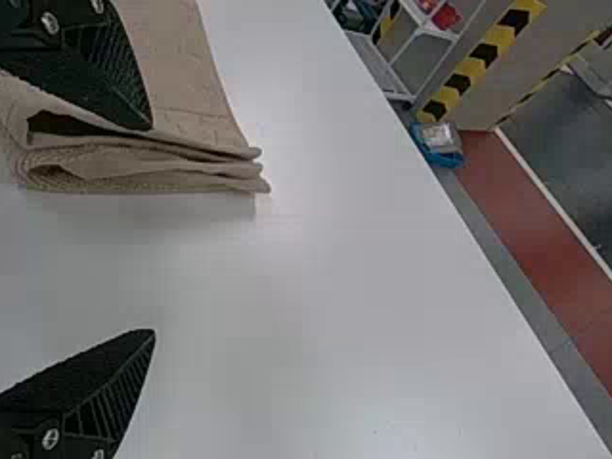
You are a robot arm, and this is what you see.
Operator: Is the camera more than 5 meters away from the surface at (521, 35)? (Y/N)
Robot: N
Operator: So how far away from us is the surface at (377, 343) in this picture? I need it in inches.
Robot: 12.2 inches
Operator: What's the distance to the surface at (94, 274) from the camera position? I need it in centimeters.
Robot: 24.5 centimeters
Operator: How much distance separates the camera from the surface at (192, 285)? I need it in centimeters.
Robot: 27.1 centimeters
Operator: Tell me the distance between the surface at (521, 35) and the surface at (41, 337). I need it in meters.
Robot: 2.400 meters
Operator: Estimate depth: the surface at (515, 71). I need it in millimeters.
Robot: 2295 millimeters
